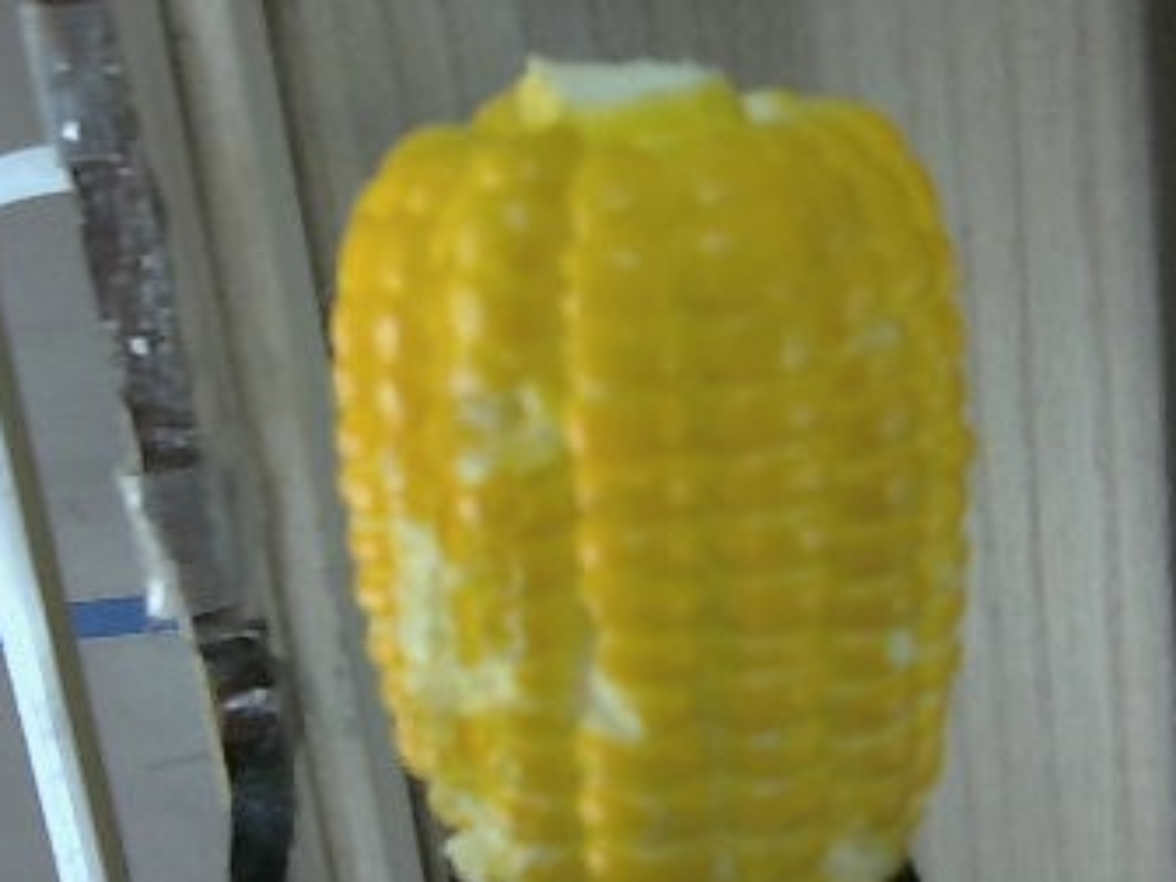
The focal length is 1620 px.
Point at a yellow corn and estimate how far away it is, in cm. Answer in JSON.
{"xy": [649, 341], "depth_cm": 10.9}
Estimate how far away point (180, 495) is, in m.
0.206
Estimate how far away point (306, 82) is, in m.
0.259
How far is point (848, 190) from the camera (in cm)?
11.5
